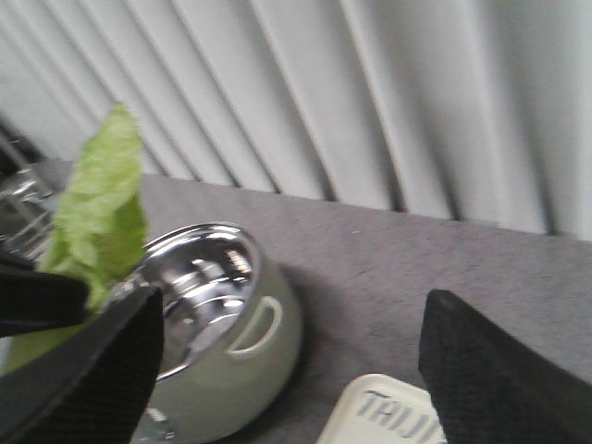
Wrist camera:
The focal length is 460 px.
Depth check: which is nearer the camera, the surface at [226, 228] or the surface at [132, 171]?
[1] the surface at [226, 228] [2] the surface at [132, 171]
[2] the surface at [132, 171]

What's the distance between the surface at [374, 129] and the surface at [326, 251]?
[1] 10.5 cm [2] 5.6 cm [3] 19.7 cm [4] 3.0 cm
[3] 19.7 cm

what is distance of the surface at [140, 48] to the camera
[1] 58.4 cm [2] 28.9 cm [3] 41.1 cm [4] 83.0 cm
[4] 83.0 cm

How far back from the lens is the surface at [326, 251]?
[1] 45.3 cm [2] 70.7 cm
[2] 70.7 cm

Camera distance of the surface at [374, 129]?
[1] 19.4 cm [2] 35.7 cm [3] 10.6 cm [4] 65.4 cm
[4] 65.4 cm

I want to know how far the surface at [429, 37] is from the camera.
[1] 25.3 cm [2] 106.1 cm [3] 51.8 cm [4] 12.4 cm
[3] 51.8 cm

